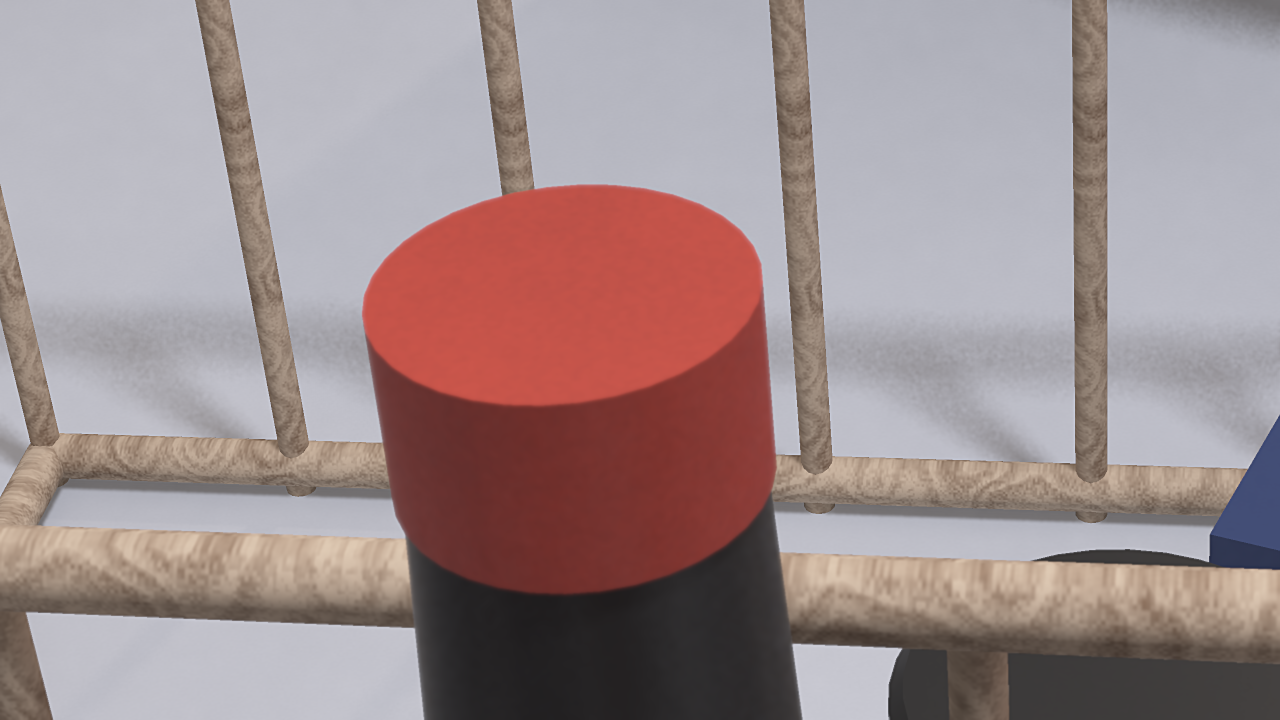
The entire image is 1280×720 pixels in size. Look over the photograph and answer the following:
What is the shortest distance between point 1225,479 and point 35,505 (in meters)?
0.227

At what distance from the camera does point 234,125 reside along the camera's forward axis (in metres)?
0.556

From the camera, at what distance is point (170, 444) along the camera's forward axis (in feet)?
1.981

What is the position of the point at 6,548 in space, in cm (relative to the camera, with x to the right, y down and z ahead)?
(-6.5, 1.9, 31.5)

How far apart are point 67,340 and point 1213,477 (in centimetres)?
24.7

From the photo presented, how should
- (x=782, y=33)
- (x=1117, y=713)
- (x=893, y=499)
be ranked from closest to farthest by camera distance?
1. (x=1117, y=713)
2. (x=782, y=33)
3. (x=893, y=499)

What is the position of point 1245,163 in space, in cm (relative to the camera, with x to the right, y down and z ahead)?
(13.3, -4.3, 67.6)

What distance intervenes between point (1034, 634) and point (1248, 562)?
217 mm

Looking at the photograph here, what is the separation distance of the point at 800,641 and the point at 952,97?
42.2cm

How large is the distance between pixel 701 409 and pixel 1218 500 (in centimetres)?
35.9

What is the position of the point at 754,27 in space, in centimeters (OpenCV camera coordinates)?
(2.8, -8.1, 74.7)

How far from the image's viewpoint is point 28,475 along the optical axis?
599 mm

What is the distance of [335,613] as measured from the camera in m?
0.309

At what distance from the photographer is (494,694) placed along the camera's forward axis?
0.771 feet

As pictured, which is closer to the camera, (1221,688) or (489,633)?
(489,633)

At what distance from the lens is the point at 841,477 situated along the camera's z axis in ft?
1.897

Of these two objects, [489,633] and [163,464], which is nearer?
[489,633]

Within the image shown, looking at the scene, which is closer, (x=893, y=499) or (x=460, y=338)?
(x=460, y=338)

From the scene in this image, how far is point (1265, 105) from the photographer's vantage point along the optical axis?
696mm

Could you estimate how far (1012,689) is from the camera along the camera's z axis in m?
0.395

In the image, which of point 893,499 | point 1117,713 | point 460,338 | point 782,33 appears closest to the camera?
point 460,338

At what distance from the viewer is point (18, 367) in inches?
23.49

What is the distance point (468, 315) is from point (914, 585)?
0.278 ft
